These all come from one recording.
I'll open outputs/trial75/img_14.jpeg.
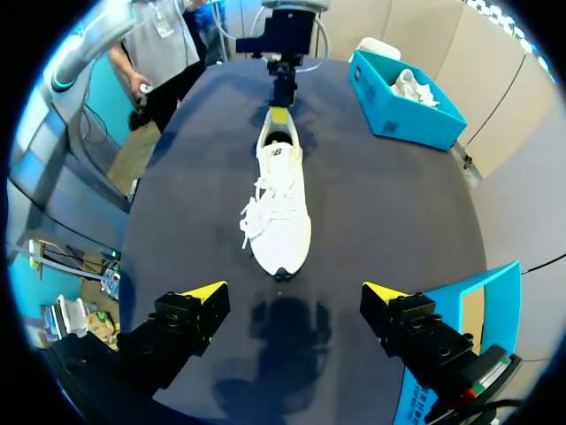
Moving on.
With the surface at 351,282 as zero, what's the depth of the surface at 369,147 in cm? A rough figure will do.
My estimate is 12 cm.
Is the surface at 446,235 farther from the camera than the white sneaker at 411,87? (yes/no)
no
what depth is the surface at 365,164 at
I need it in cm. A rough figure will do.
40 cm or so.
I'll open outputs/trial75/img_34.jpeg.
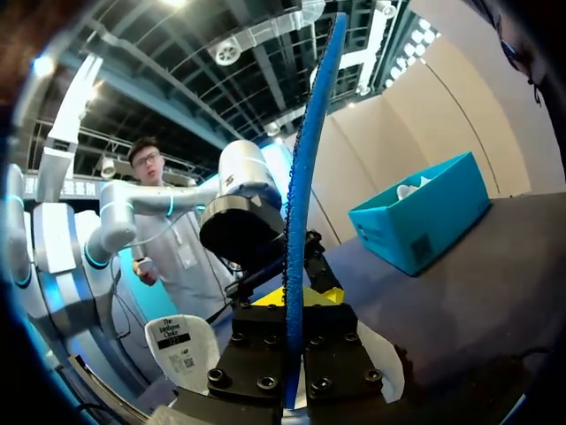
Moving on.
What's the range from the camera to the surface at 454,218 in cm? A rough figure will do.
Maybe 27 cm.
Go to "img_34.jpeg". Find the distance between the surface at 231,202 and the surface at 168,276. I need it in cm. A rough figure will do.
~73 cm
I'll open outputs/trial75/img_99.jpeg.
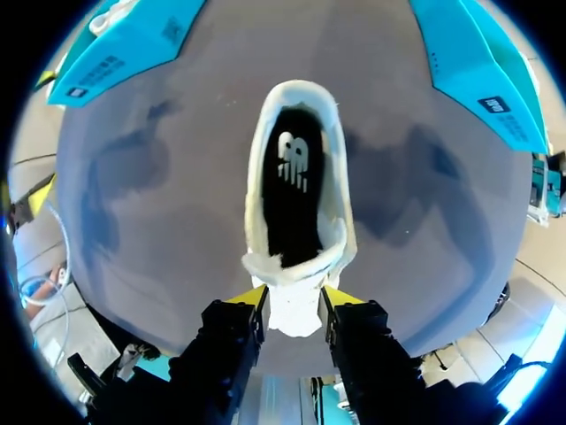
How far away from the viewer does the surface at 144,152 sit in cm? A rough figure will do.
Estimated at 20 cm.
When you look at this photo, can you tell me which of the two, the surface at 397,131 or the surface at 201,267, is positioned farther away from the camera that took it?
It's the surface at 201,267.
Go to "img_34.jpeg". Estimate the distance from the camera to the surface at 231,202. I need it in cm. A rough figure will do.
Estimated at 17 cm.
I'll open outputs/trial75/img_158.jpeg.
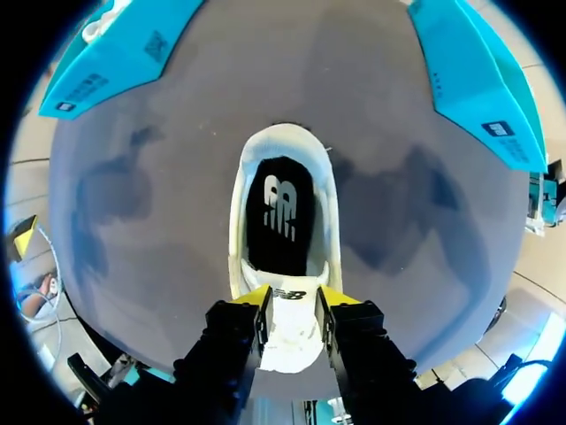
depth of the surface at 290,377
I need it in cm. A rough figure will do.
Around 27 cm.
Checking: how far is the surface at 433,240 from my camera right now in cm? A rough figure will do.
That's 22 cm.
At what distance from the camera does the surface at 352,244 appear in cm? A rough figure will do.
It's about 22 cm away.
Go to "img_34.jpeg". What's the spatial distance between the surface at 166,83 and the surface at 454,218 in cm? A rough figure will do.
Approximately 518 cm.
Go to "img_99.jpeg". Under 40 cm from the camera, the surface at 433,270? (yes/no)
yes
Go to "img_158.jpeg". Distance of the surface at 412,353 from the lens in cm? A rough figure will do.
Maybe 28 cm.
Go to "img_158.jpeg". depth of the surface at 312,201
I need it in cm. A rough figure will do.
Maybe 16 cm.
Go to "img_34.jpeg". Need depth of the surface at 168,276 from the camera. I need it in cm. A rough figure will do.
64 cm from the camera.
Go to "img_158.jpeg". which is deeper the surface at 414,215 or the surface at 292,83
The surface at 414,215 is the more distant one.
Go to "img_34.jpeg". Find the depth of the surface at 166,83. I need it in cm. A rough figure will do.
The depth is 268 cm.
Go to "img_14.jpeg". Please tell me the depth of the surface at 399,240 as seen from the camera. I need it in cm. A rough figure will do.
I'd say 34 cm.
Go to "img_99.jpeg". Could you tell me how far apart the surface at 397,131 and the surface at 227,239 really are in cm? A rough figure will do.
The distance is about 27 cm.
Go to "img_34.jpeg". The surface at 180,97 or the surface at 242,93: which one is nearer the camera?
Should be the surface at 180,97.
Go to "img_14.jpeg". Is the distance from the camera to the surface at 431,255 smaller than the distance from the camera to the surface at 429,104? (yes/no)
yes
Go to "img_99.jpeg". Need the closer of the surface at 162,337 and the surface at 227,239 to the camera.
The surface at 227,239 is nearer.
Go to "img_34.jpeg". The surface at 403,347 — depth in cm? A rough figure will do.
15 cm from the camera.
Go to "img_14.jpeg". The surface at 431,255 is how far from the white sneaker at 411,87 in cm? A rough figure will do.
That's roughly 56 cm.
